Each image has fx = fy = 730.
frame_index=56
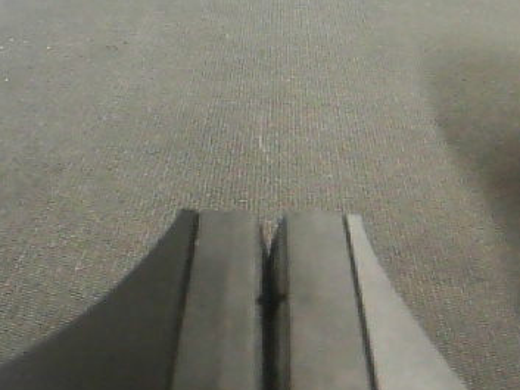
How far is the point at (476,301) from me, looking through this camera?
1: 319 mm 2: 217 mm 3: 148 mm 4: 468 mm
1

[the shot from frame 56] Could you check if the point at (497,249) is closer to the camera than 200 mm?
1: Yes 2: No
2

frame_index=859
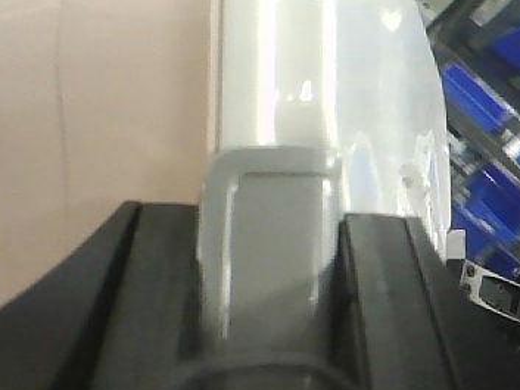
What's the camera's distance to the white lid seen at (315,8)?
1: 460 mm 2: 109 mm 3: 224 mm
2

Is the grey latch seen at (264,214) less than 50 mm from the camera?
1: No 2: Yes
1

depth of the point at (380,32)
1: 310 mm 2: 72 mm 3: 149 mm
3

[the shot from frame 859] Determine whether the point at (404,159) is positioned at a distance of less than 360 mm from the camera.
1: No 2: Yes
2

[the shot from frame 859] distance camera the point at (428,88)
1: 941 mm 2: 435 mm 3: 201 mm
3

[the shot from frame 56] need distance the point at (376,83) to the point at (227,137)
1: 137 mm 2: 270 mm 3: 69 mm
1

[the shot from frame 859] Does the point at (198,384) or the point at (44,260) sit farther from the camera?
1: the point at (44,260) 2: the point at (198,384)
1

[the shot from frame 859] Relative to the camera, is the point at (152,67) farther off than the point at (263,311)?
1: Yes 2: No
1

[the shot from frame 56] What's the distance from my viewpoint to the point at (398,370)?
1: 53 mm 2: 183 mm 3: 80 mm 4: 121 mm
3

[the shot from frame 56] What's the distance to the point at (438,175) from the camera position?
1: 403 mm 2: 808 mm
1

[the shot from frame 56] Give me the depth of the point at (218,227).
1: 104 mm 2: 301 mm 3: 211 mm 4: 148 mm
1

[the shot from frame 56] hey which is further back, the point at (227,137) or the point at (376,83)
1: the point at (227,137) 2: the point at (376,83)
2

